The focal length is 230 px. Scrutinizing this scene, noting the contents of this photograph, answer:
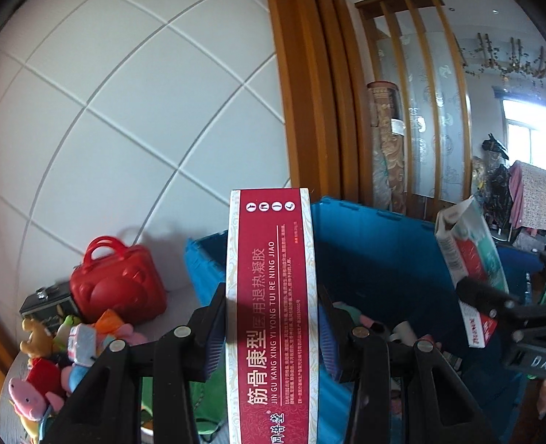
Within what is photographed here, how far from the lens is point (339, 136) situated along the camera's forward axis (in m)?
0.924

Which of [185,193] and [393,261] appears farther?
[185,193]

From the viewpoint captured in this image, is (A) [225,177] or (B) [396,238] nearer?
(B) [396,238]

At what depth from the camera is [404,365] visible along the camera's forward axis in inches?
2.26

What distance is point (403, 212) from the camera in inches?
49.81

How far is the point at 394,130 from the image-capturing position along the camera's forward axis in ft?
3.552

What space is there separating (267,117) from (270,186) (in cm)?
29.0

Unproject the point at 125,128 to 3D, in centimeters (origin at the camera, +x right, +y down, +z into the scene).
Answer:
(-47.6, -30.9, 57.0)

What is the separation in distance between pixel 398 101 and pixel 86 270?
1.681 metres

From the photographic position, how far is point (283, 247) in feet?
0.367

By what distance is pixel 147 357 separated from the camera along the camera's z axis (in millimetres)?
60

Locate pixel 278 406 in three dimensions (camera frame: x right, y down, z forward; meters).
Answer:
(0.003, 0.083, 0.076)

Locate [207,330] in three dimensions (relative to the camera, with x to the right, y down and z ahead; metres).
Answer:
(-0.025, 0.041, 0.075)

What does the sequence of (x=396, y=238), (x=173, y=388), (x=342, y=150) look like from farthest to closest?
(x=342, y=150)
(x=396, y=238)
(x=173, y=388)

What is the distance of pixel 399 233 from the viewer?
1.449 feet

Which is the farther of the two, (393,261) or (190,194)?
(190,194)

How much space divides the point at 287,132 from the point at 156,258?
27.07 inches

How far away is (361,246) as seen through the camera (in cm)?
53.4

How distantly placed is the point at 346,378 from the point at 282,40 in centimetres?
99.2

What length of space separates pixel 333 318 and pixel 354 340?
0.016m

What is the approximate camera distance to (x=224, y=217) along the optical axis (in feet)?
2.785

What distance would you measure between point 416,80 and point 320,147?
0.995 m

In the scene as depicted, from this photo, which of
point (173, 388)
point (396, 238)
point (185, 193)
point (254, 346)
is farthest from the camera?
point (185, 193)
